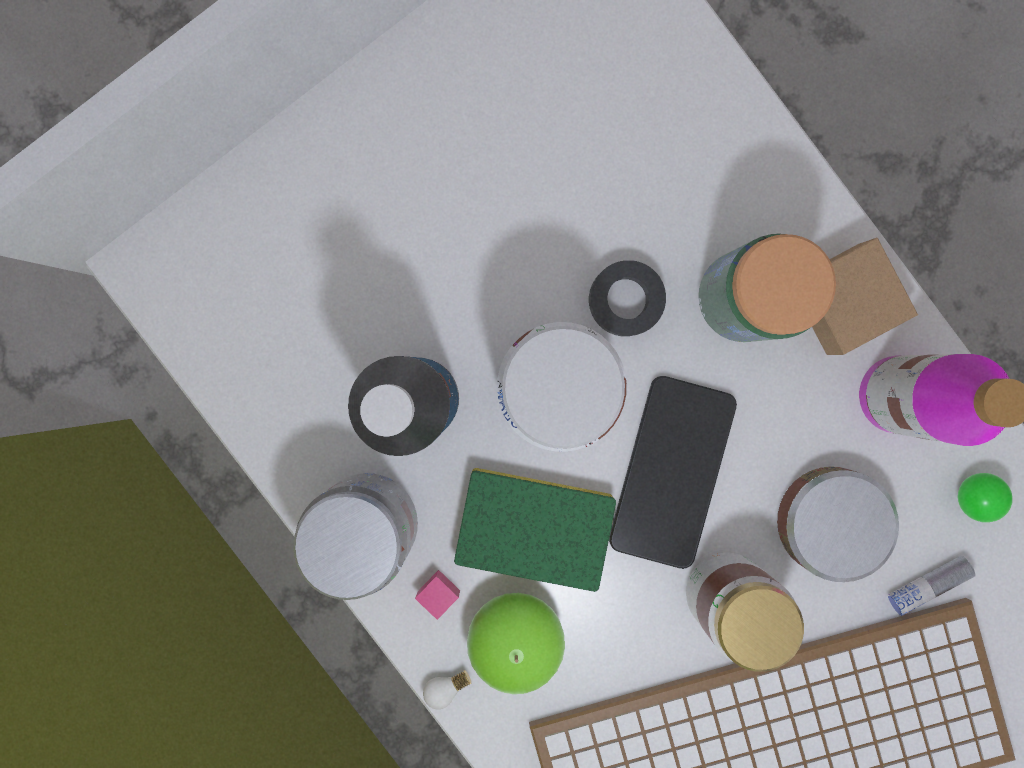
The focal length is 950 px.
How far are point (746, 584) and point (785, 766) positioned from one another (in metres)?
0.19

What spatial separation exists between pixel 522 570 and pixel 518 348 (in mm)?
198

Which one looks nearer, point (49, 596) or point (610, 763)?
point (610, 763)

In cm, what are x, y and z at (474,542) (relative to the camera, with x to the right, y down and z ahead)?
(-2.9, 12.1, 72.6)

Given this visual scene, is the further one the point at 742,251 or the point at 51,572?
the point at 51,572

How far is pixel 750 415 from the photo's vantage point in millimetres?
751

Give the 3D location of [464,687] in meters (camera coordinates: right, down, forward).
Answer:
(-0.038, 0.240, 0.754)

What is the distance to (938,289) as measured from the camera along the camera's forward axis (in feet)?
4.81

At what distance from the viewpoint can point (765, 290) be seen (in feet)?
2.07

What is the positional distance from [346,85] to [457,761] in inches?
43.24

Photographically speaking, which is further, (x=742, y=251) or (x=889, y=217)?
(x=889, y=217)

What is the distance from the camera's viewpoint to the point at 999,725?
2.436 ft

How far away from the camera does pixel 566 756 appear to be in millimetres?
739

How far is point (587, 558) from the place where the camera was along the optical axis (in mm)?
726

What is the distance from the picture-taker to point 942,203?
4.799 ft

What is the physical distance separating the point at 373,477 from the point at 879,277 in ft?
1.33

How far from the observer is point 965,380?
61.3 cm
